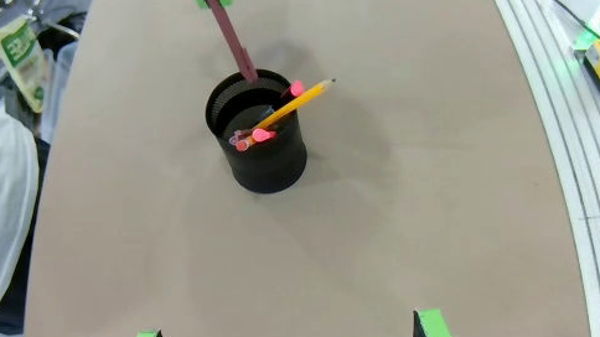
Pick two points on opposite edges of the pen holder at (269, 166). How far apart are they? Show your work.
True size ≈ 12.1 cm
Opposite edges: (240, 75), (270, 192)
Apparent size = √((270 − 240)² + (192 − 75)²) = 121 px
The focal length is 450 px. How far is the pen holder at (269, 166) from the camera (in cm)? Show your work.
Depth = focal length × true size ÷ apparent size = 450 × 12.1 ÷ 121 = 45.0 cm
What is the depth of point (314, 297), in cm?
41.7
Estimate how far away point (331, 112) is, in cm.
49.0
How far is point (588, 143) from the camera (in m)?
0.571
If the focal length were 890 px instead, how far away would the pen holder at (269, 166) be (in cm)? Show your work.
Depth = focal length × true size ÷ apparent size = 890 × 12.1 ÷ 121 = 89.0 cm
